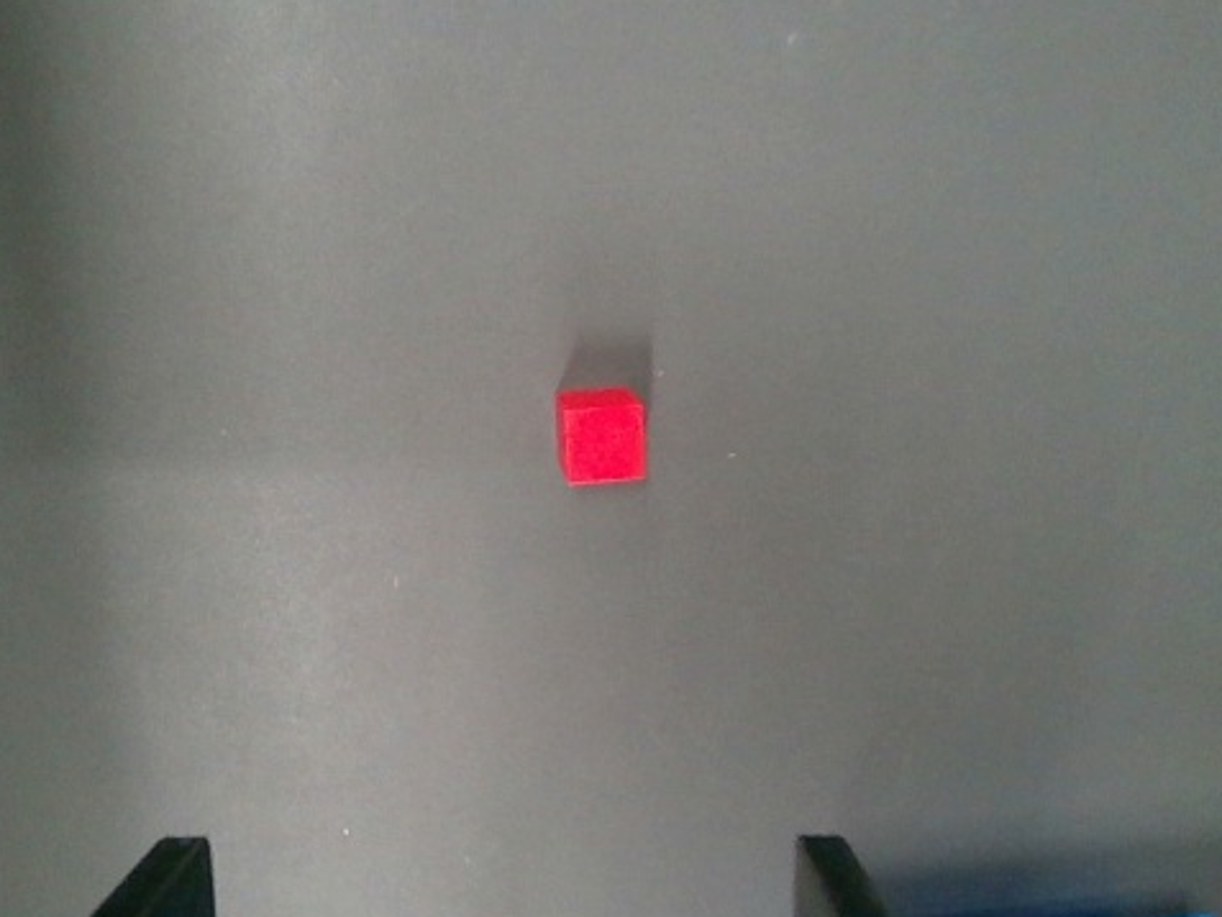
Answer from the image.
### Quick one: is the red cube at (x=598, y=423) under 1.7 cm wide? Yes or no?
no

